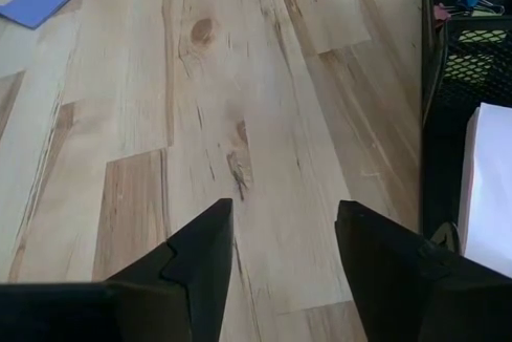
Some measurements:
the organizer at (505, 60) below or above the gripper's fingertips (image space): above
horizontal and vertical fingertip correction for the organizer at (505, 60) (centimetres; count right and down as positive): (9, -4)
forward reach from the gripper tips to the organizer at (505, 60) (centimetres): 4
